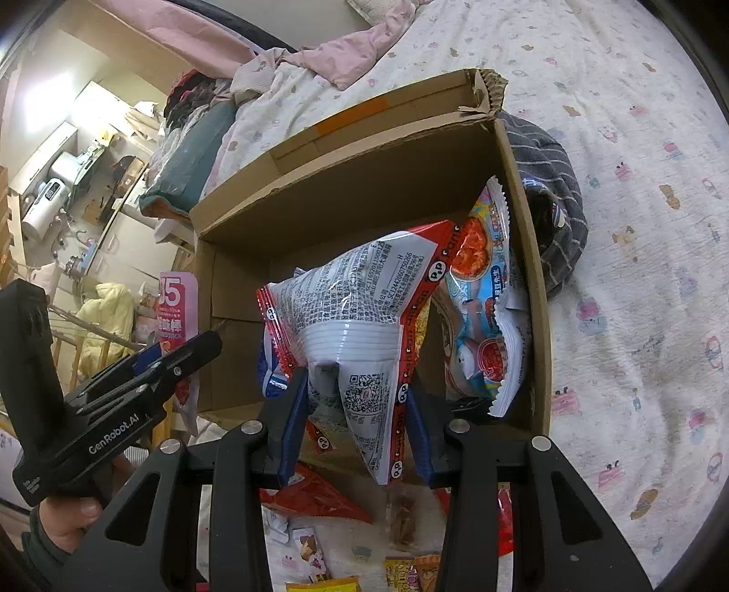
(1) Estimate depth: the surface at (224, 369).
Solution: 0.265 meters.
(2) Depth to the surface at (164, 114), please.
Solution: 0.694 meters or so.
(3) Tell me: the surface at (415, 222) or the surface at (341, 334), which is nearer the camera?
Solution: The closer one is the surface at (341, 334).
